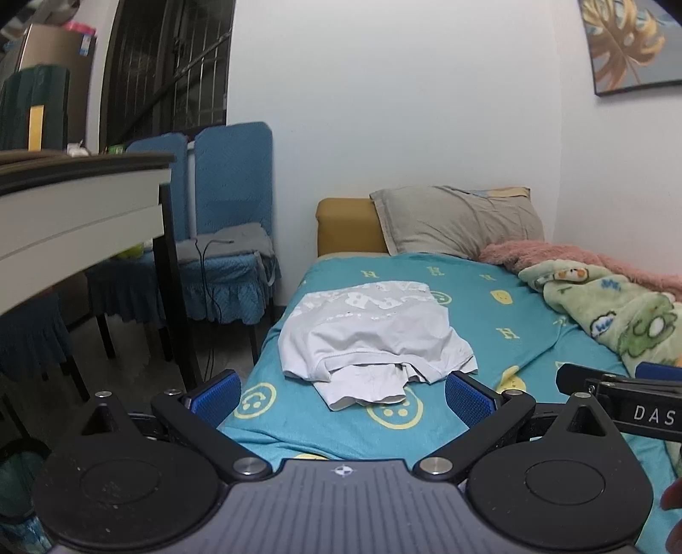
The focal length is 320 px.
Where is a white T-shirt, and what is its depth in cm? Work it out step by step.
Location: (366, 337)
Edges: (280, 360), (455, 330)
Size in pixels = √((455 − 280)² + (360 − 330)²) = 178 px
Actual size ≈ 28.1 cm
Distance = focal length × actual size ÷ size in pixels = 320 × 28.1 ÷ 178 = 50.5 cm
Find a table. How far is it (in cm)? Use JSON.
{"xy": [81, 205], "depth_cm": 37.6}
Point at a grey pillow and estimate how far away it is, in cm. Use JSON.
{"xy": [456, 222], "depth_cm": 104.8}
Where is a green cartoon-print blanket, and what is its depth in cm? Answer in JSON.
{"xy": [614, 315], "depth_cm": 52.9}
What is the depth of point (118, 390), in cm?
90.1
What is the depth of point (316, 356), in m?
0.438
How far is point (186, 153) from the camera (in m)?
1.177
